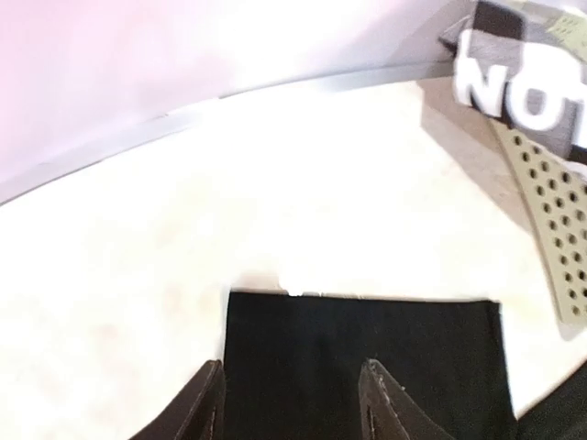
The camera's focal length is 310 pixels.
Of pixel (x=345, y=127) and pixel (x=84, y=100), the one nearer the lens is pixel (x=84, y=100).
